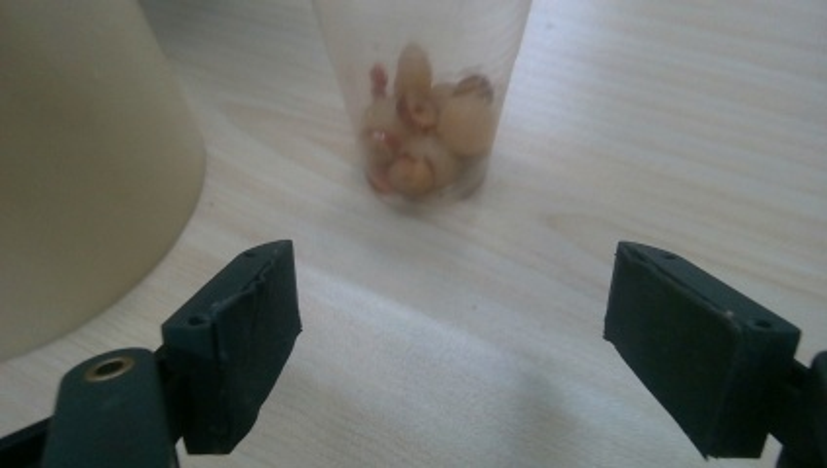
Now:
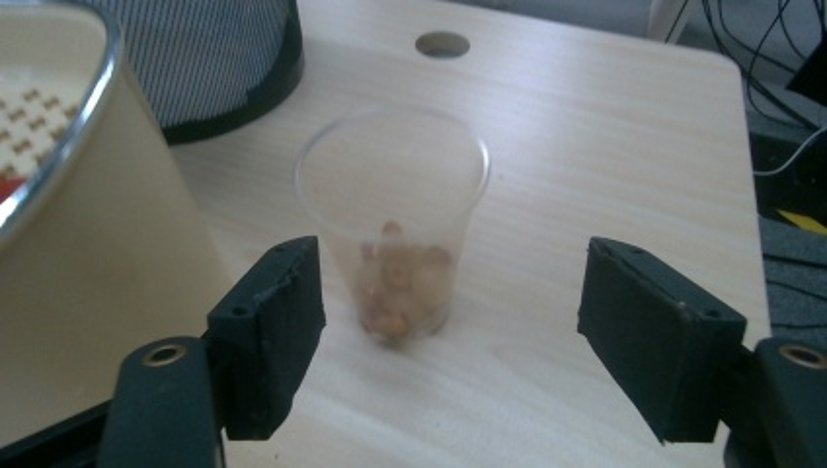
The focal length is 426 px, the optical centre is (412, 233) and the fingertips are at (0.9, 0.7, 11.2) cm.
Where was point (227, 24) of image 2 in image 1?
out of view
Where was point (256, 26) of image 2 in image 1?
out of view
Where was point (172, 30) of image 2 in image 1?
out of view
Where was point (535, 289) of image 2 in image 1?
[600, 150]
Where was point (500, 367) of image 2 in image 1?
[555, 238]
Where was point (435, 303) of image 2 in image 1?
[472, 149]
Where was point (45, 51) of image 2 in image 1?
out of view
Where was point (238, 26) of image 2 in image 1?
out of view
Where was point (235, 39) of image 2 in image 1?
out of view
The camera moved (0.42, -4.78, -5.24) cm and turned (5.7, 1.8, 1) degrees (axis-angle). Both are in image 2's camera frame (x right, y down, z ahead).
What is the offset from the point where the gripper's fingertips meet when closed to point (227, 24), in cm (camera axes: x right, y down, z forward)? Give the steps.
Match in image 1: out of view, so can't triangulate
Depth ≈ 26.1 cm
Right of the camera ≈ -11.5 cm
Down from the camera ≈ -13.0 cm
Offset = (right, down, depth) - fingertips = (-11.5, -13.0, 26.1) - (0.9, 0.7, 11.2) = (-12.4, -13.7, 14.9) cm
Between the fingers? no
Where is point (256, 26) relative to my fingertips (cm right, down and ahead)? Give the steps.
Match in image 1: out of view, so can't triangulate
Depth ≈ 28.2 cm
Right of the camera ≈ -10.4 cm
Down from the camera ≈ -13.9 cm
Offset = (right, down, depth) - fingertips = (-10.4, -13.9, 28.2) - (0.9, 0.7, 11.2) = (-11.3, -14.6, 17.0) cm
Between the fingers? no
